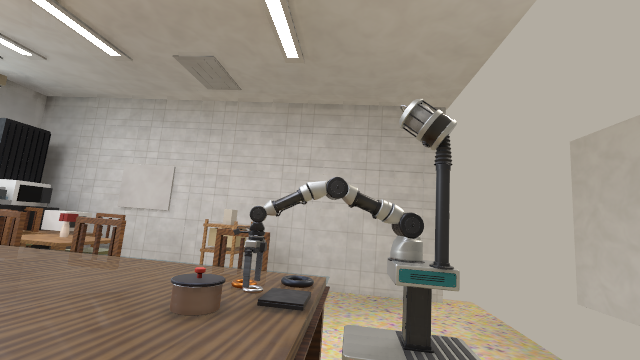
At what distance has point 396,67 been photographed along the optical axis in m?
3.88

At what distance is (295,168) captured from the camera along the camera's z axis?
513.1 centimetres

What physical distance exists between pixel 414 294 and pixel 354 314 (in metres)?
2.68

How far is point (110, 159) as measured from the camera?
18.220ft

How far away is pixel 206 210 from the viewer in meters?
5.19

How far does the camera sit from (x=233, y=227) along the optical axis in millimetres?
3954

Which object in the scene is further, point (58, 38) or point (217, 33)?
point (58, 38)

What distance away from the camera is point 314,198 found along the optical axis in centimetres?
125.9

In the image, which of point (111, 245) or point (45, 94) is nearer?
point (111, 245)

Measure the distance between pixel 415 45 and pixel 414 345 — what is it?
3.22m

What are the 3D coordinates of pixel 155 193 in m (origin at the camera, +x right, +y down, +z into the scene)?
(-2.984, 0.245, 5.305)

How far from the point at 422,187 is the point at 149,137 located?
505.8 centimetres

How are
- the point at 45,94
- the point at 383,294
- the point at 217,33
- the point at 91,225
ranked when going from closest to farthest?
the point at 217,33
the point at 383,294
the point at 91,225
the point at 45,94

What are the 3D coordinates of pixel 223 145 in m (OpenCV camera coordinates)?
(-1.764, -0.631, 5.345)

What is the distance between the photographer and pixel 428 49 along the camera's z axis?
3.44 meters

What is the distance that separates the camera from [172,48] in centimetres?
384.2

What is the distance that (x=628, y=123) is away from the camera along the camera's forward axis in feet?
14.57

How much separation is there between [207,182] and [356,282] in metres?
3.12

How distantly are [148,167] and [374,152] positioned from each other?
162.43 inches

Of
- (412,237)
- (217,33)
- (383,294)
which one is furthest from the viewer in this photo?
(383,294)

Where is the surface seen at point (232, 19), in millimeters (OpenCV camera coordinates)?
(-953, -1747, 3184)

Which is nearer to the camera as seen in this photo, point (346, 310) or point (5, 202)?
point (346, 310)

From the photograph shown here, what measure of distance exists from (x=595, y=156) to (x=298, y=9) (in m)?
5.52
